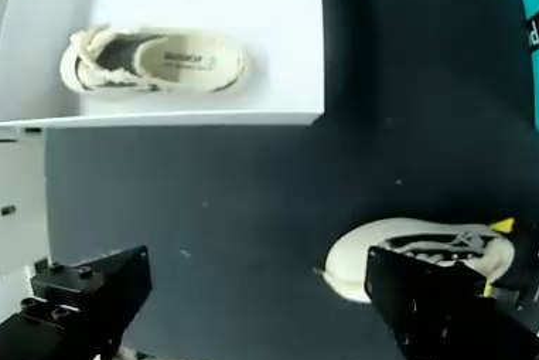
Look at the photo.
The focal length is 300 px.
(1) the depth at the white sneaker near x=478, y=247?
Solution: 27.1 cm
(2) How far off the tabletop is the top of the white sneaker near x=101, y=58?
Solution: 10.3 cm
